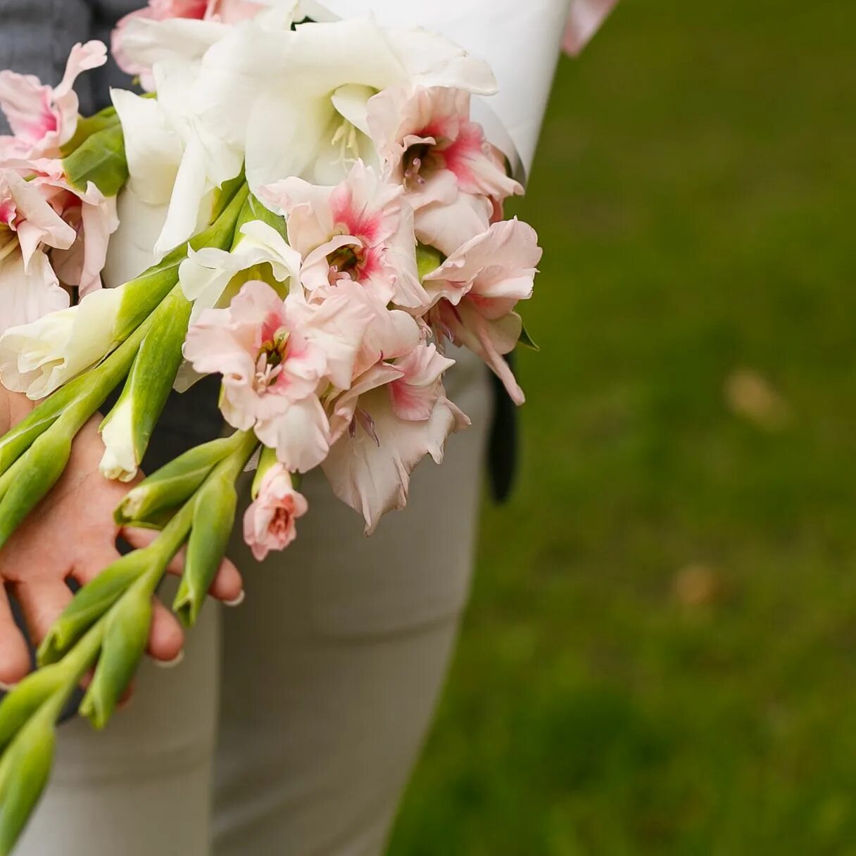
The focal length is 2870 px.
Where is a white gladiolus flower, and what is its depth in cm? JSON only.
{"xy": [291, 101], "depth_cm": 132.0}
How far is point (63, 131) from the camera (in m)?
1.35
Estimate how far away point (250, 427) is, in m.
1.24
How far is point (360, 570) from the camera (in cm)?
173.5
